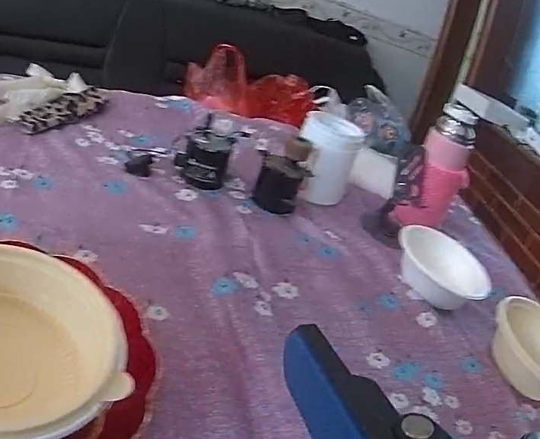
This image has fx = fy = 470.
- pixel <10, 237> z distance from camera: 37cm
- pixel <99, 162> z distance from camera: 55cm
- pixel <359, 65> z distance from camera: 173cm
- pixel <460, 303> z distance from camera: 51cm
- pixel <3, 336> z distance from camera: 26cm
- pixel <243, 108> z distance from camera: 130cm
- dist pixel <99, 162> to pixel <10, 237>: 20cm
